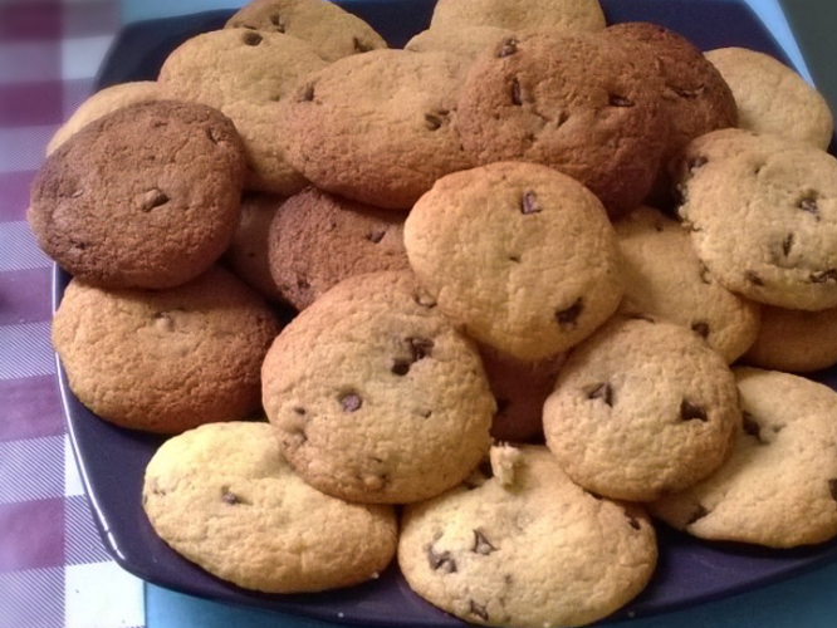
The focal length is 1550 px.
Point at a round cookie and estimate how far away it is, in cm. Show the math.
Position in the image: (259, 515)
Opposite edges: (148, 467), (385, 565)
Span in the image = sqrt((385 - 148)**2 + (565 - 467)**2) = 256 px
Real span ~ 7.5 cm
Distance = focal length * real span / span in the image = 1550 * 7.5 / 256 = 45.4 cm
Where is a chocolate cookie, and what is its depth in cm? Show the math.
Position in the image: (166, 351)
Opposite edges: (58, 351), (267, 348)
Span in the image = sqrt((267 - 58)**2 + (351 - 348)**2) = 209 px
Real span ~ 6.6 cm
Distance = focal length * real span / span in the image = 1550 * 6.6 / 209 = 48.9 cm
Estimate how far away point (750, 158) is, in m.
0.502
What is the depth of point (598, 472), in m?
0.458
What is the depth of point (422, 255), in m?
0.463
